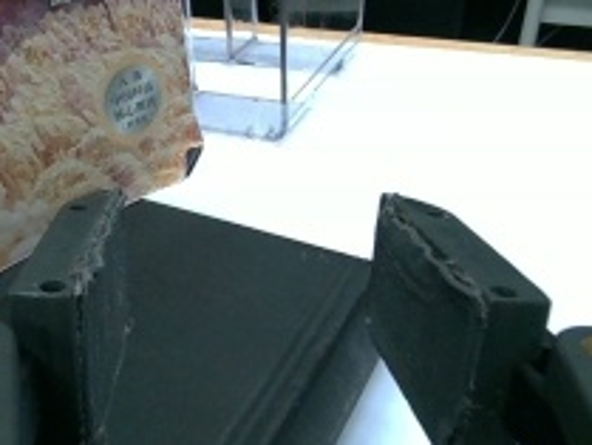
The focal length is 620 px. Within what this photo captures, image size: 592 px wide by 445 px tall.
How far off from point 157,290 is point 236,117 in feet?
0.623

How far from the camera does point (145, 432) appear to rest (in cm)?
13.9

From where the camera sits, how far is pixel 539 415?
0.243 ft

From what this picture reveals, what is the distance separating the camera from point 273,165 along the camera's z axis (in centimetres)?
31.3

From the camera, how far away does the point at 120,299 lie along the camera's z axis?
0.100m

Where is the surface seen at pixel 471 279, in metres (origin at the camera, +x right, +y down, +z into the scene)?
(0.021, 0.007, 0.080)

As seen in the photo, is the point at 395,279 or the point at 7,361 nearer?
the point at 7,361

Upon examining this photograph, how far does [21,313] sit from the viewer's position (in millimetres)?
72

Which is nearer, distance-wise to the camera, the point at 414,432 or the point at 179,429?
the point at 179,429

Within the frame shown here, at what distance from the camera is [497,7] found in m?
1.764

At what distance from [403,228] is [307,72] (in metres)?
0.263

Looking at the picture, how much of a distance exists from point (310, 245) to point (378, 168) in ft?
0.404

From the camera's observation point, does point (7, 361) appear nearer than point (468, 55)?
Yes

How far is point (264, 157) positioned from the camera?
320 mm

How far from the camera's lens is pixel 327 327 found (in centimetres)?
16.9

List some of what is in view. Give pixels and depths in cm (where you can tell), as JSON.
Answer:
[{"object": "rack", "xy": [267, 38]}, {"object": "black book", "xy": [225, 307], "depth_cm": 17.4}]

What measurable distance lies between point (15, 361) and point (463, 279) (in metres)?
0.055

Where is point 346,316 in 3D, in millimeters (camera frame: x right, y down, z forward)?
(13, 26, 173)
